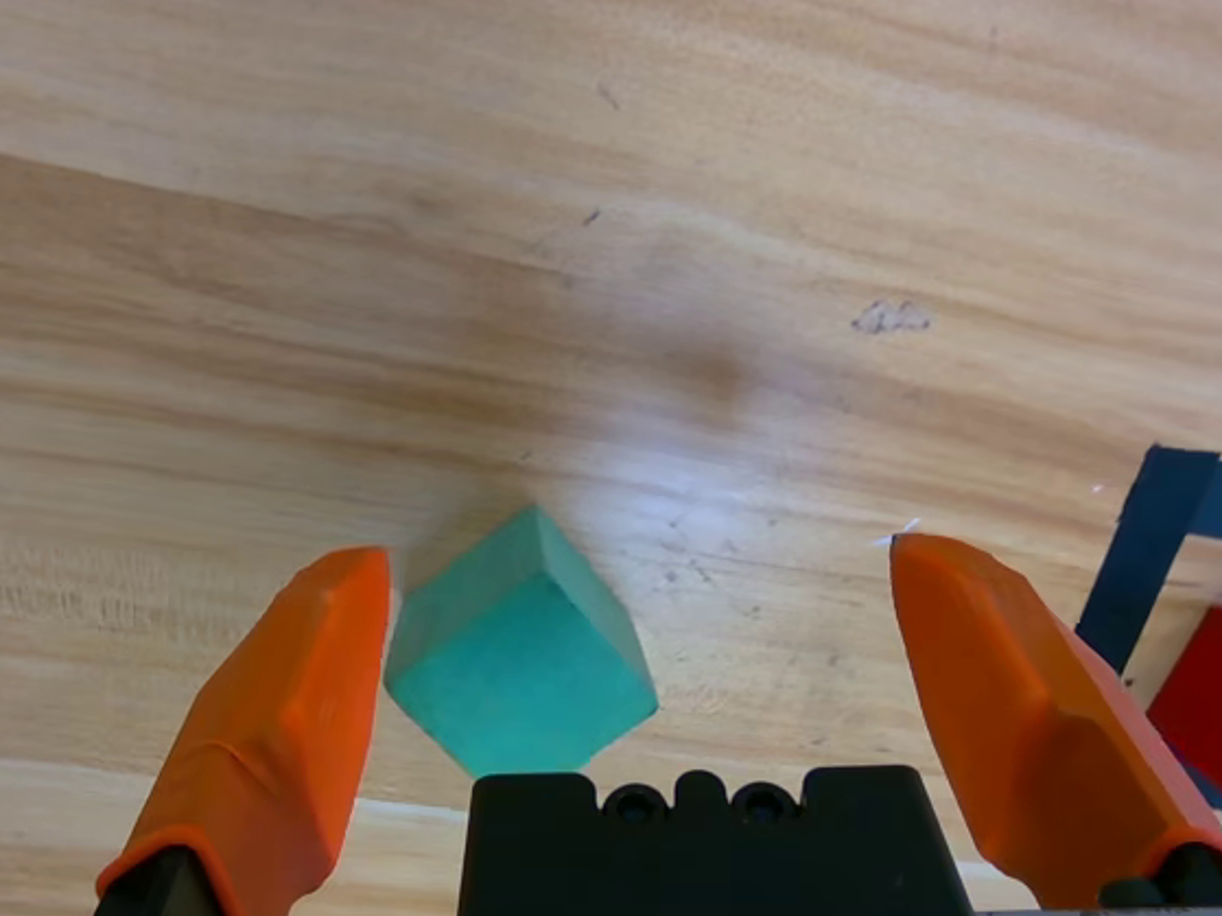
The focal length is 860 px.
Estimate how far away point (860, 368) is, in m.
0.198
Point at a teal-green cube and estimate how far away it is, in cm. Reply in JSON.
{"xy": [514, 661], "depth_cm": 16.8}
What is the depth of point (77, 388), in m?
0.181
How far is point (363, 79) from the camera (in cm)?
16.7
